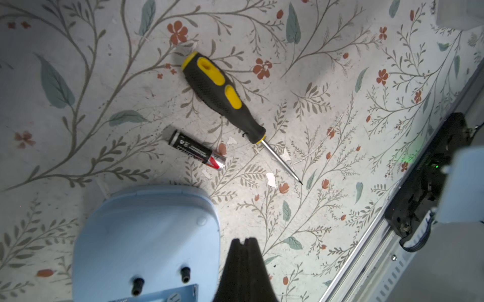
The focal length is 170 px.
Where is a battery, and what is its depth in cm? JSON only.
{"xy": [177, 139], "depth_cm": 12.8}
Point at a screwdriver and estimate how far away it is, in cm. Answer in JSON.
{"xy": [212, 86], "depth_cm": 12.0}
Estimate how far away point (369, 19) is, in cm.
18.7
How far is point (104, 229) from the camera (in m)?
0.098
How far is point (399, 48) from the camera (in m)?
0.207
